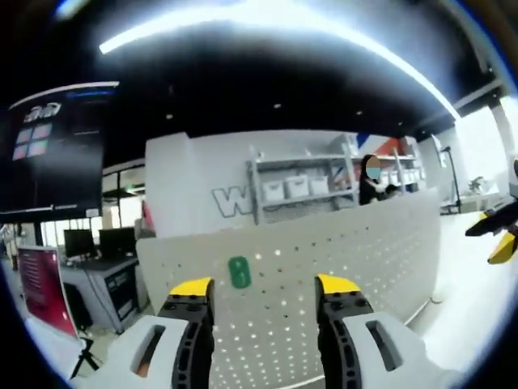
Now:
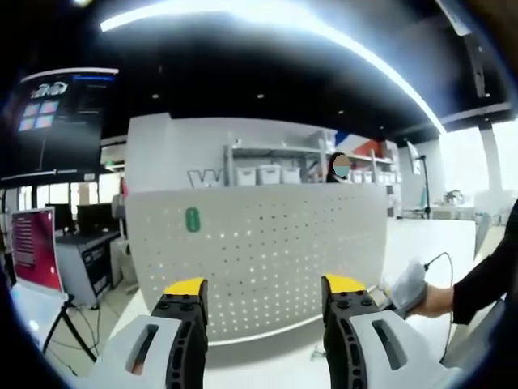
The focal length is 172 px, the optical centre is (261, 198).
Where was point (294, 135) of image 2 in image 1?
[316, 143]
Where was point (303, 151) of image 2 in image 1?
[328, 158]
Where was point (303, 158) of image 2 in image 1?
[328, 166]
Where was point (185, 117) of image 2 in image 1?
[203, 135]
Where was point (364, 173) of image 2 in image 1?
[390, 174]
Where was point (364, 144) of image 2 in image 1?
[385, 143]
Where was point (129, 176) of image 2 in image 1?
[150, 200]
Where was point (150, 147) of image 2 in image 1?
[170, 169]
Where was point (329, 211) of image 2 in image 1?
[398, 230]
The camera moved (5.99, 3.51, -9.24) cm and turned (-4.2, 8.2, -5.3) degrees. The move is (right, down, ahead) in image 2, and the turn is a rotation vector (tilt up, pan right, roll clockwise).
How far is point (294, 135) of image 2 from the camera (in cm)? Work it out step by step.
In image 1: (316, 143)
Lens distortion: small
With the camera's turn undone = (316, 143) rotated by (4.2, -8.2, 5.3) degrees = (296, 135)
Parallax in x = 296 - 294 = 2 px, too small to triangulate
Depth ≈ 315.7 cm
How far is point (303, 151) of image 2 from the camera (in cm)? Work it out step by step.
In image 1: (328, 158)
Lens distortion: too large to triangulate
Depth ≈ 257.4 cm
